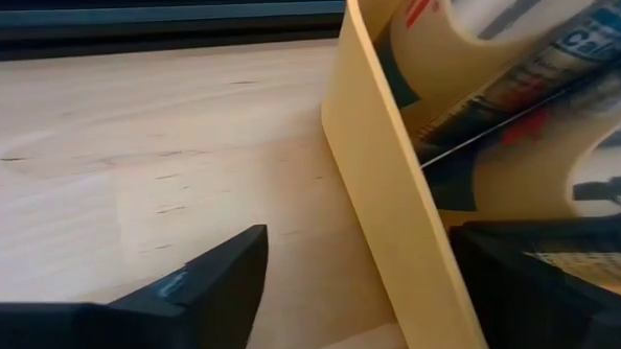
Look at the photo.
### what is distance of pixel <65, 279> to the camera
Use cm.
Somewhere near 12.2 centimetres.

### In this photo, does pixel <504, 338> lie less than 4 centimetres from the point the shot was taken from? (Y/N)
N.

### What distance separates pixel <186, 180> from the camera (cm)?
It's about 14.1 centimetres away.

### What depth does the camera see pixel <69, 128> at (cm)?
13.5 centimetres from the camera.

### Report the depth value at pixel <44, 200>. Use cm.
Approximately 12.6 centimetres.

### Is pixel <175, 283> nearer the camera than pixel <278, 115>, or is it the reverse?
That would be pixel <175, 283>.

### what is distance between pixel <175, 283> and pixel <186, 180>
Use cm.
Roughly 8.0 centimetres in a straight line.

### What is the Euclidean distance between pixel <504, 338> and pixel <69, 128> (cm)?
16.1 centimetres or so.

